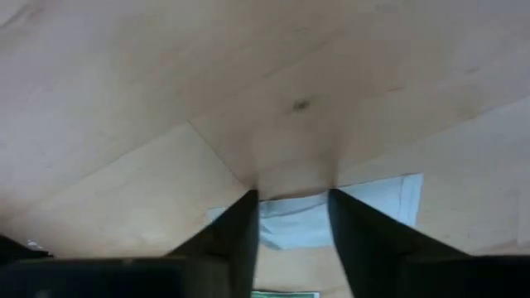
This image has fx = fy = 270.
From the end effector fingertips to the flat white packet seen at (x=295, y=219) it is 11 mm.
